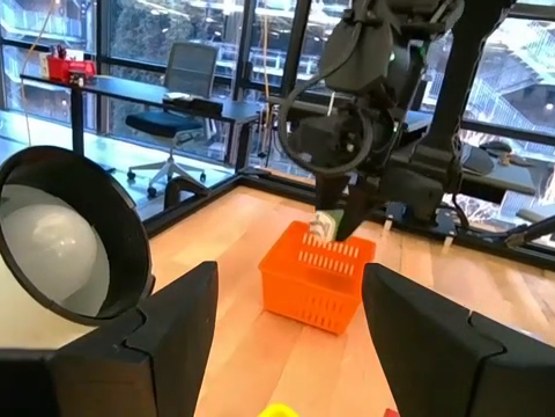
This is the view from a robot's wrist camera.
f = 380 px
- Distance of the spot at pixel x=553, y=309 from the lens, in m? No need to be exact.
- Somewhere near 0.55 meters.
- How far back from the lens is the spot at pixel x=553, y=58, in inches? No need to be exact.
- 115 inches.
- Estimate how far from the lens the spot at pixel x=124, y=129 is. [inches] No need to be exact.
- Its depth is about 143 inches.
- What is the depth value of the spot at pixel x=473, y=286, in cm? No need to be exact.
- Depth: 57 centimeters.
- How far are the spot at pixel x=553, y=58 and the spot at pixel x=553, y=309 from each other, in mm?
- Roughly 3162 millimeters.
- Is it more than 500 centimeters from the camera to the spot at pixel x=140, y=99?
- Nope.
